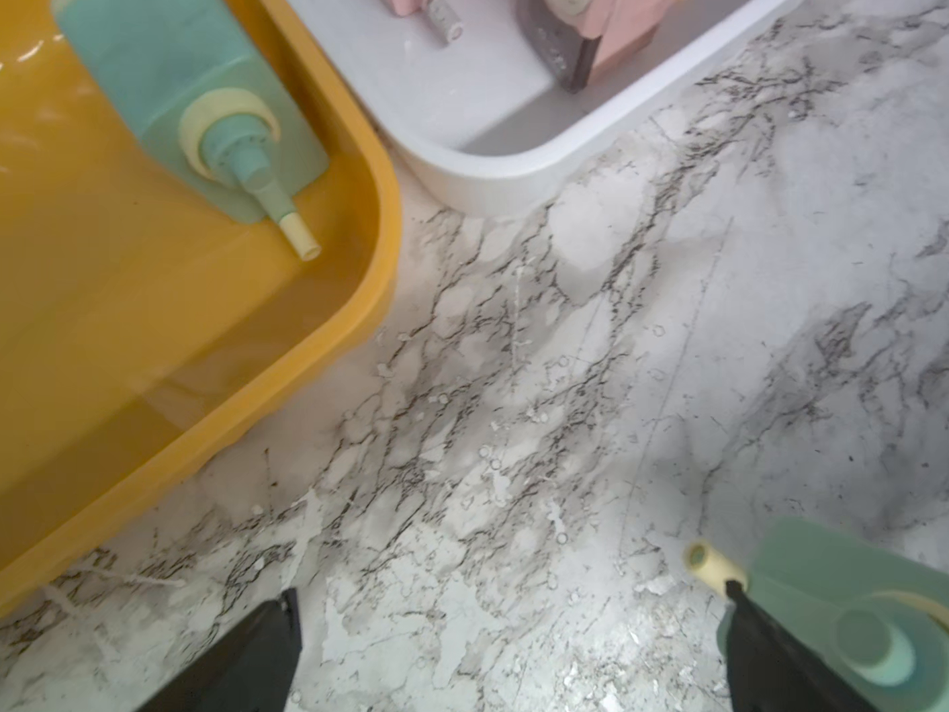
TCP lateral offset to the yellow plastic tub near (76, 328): left by 7.9 inches
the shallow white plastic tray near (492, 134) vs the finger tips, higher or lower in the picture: higher
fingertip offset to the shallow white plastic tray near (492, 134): left by 0.2 inches, up by 3.3 inches, forward by 7.9 inches
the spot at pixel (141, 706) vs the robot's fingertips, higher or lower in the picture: lower
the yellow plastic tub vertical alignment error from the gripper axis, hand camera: up by 0.3 inches
